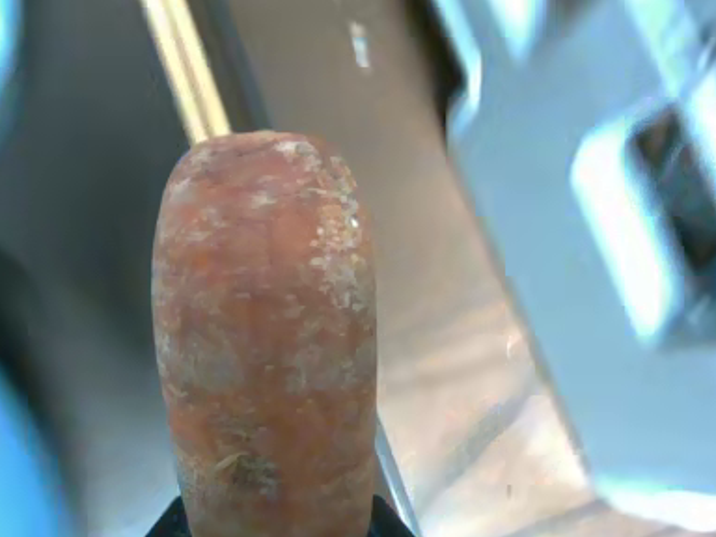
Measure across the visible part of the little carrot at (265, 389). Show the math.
True size ≈ 2.4 cm
Opposite edges: (163, 389), (375, 389)
Size in the image = 375 − 163 = 212 px
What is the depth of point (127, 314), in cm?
21.4
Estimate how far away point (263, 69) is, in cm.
23.0
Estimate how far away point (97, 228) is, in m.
0.216
